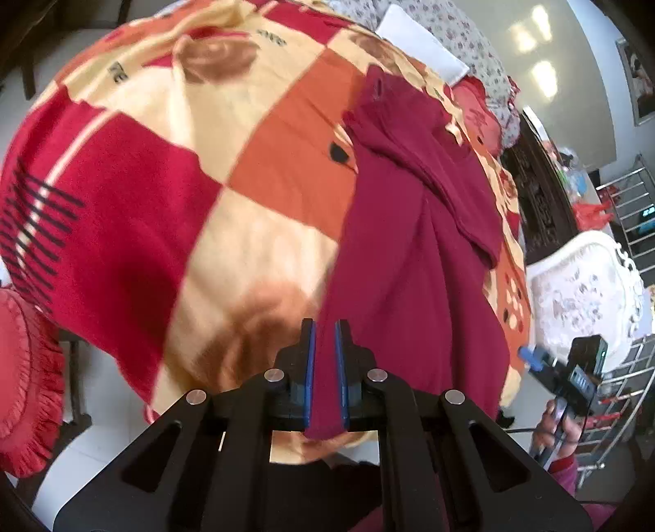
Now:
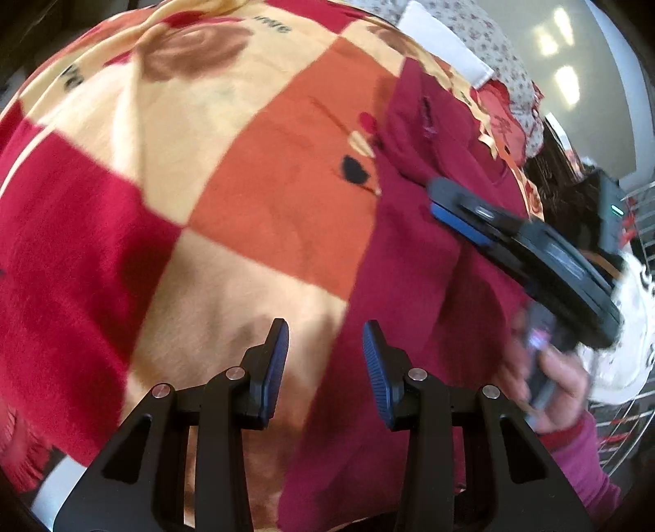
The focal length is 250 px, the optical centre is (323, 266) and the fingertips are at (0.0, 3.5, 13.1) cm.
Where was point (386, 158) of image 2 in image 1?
[362, 144]
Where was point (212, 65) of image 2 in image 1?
[232, 73]
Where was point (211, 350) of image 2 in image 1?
[244, 267]
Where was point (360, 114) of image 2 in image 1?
[343, 112]
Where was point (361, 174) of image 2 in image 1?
[343, 156]
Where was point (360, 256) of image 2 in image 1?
[345, 212]
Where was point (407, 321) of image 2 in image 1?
[382, 259]
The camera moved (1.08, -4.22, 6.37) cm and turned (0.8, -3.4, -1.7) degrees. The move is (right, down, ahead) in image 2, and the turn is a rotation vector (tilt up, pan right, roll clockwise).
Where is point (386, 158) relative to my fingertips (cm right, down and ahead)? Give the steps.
Same point in image 1: (362, 144)
Lens distortion: too large to triangulate
Depth ≈ 21.5 cm
Right of the camera ≈ 6.0 cm
Down from the camera ≈ -10.2 cm
From the fingertips = (right, down, depth) - fingertips = (6.0, -10.2, 21.5) - (0.0, 3.5, 13.1) = (6.0, -13.7, 8.4) cm
Between the fingers? no
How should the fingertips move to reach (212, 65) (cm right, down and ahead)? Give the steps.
Same point in image 1: (232, 73)
Lens distortion: too large to triangulate
Depth ≈ 13.7 cm
Right of the camera ≈ -8.9 cm
Down from the camera ≈ -16.0 cm
From the fingertips = (right, down, depth) - fingertips = (-8.9, -16.0, 13.7) - (0.0, 3.5, 13.1) = (-8.9, -19.5, 0.6) cm
Between the fingers? no
